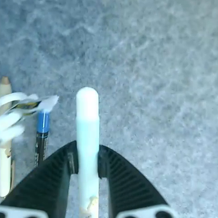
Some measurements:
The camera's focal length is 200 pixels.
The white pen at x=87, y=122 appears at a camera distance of 116 millimeters.
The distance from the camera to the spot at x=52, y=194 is 85 millimeters.
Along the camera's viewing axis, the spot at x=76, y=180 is 221 millimeters out.
